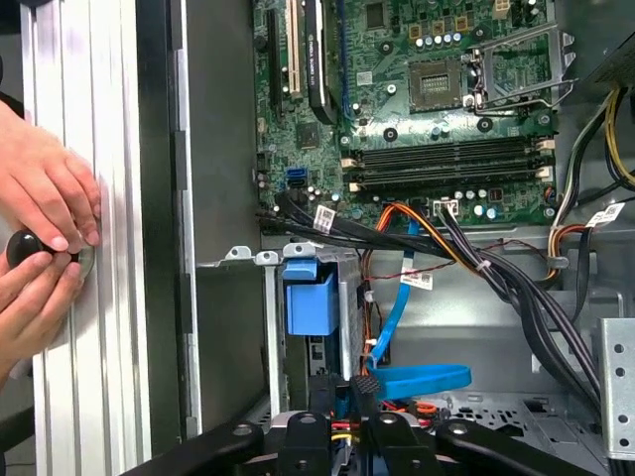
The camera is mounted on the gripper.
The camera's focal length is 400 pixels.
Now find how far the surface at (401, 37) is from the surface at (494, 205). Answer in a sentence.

My estimate is 16.1 cm.

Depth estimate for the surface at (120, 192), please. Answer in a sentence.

Its depth is about 41.7 cm.

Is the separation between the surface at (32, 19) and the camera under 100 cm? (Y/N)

Y.

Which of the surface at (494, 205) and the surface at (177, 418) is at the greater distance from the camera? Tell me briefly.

Probably the surface at (494, 205).

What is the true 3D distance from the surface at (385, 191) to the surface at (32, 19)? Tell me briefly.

Best guess: 45.6 cm.

